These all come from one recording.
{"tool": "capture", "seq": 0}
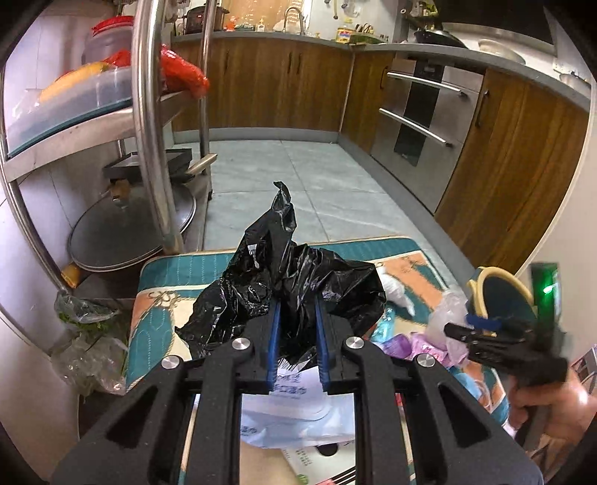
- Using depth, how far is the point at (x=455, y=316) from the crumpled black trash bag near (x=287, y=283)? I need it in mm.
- 247 mm
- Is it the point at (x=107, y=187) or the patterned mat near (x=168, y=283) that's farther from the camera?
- the point at (x=107, y=187)
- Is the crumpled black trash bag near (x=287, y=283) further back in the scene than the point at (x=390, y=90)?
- no
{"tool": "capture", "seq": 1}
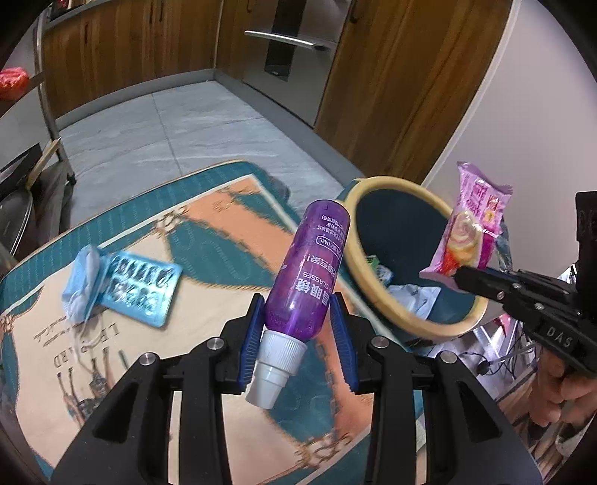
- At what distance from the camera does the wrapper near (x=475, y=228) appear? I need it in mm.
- 126 mm
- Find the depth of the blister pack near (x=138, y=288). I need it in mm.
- 187 mm
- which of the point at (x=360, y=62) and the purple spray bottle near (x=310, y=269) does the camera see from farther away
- the point at (x=360, y=62)
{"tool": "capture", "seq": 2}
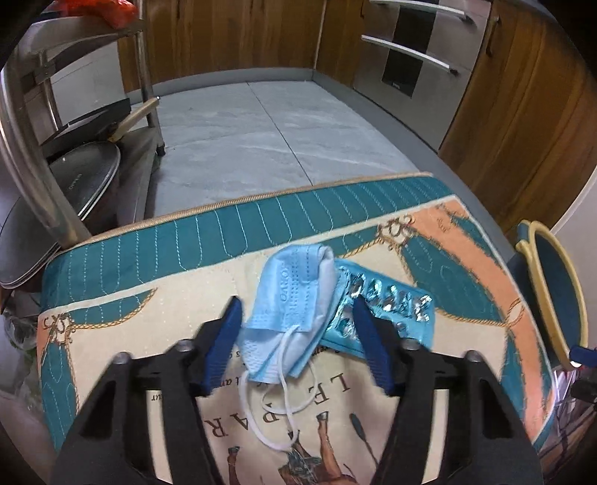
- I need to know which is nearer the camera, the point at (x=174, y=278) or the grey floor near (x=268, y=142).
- the point at (x=174, y=278)
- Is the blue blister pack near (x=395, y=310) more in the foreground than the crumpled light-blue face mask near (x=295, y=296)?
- no
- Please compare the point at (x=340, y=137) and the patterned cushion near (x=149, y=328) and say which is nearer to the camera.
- the patterned cushion near (x=149, y=328)
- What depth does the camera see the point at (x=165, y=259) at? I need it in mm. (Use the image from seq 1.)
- 220 mm
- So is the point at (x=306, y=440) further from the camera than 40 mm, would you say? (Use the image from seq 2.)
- yes
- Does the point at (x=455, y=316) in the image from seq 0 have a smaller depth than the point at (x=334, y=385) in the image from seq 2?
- no
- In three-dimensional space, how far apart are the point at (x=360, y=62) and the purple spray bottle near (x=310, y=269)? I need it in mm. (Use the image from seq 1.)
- 608 mm
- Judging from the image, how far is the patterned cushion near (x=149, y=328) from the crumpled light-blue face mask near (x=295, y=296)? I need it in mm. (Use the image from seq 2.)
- 103 mm
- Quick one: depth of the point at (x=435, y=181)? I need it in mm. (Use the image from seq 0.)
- 756 mm
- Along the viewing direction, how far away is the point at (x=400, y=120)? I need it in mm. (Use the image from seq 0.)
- 842 mm
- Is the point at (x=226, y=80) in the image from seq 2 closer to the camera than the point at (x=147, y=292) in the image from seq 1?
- no
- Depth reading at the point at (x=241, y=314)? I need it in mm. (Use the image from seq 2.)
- 111 mm
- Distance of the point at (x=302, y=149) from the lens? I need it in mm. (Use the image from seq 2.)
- 687 mm
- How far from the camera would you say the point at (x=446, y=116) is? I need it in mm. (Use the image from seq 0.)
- 622 mm
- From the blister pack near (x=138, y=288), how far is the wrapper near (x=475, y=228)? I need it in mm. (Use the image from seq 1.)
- 294 mm
